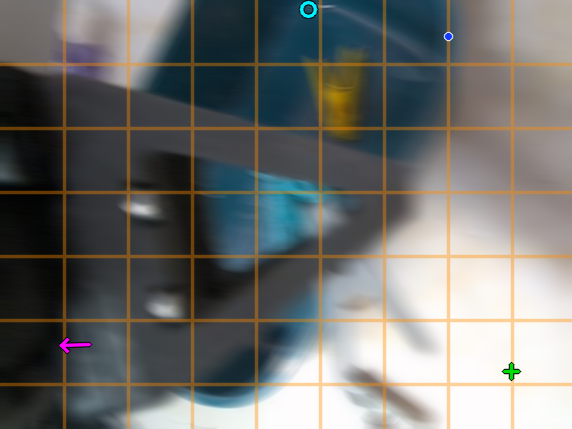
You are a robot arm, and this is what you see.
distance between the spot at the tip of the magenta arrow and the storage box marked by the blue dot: 179 millimeters
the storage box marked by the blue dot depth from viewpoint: 182 millimeters
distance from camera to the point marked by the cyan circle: 296 millimeters
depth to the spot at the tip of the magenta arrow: 97 millimeters
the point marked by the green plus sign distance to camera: 201 millimeters
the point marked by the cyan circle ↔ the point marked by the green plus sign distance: 257 millimeters
